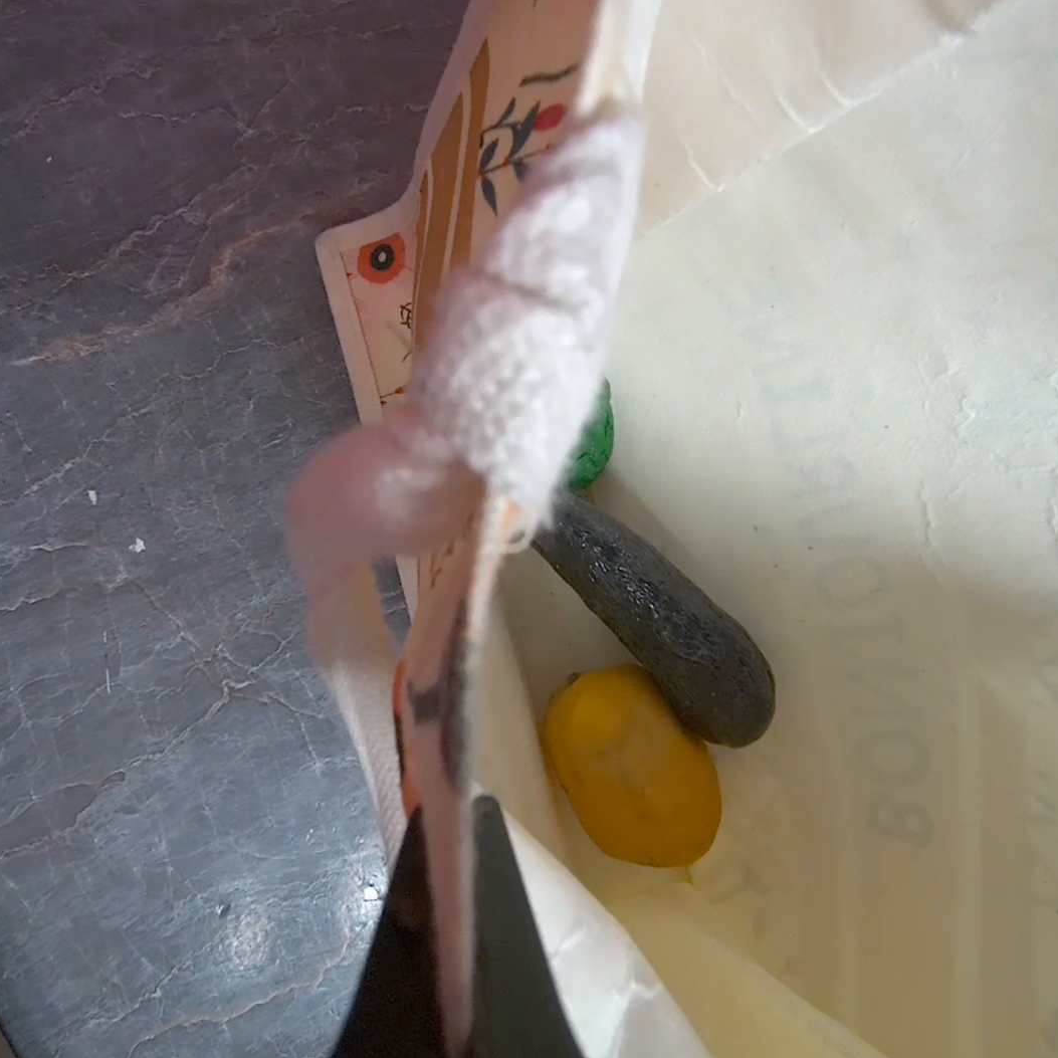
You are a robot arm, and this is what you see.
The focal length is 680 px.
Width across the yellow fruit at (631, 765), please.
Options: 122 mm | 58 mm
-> 58 mm
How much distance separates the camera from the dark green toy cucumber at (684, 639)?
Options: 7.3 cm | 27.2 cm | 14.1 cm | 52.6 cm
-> 27.2 cm
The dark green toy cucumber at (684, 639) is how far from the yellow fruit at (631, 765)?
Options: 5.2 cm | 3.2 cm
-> 5.2 cm
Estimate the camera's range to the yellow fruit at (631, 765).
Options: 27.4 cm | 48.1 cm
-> 27.4 cm
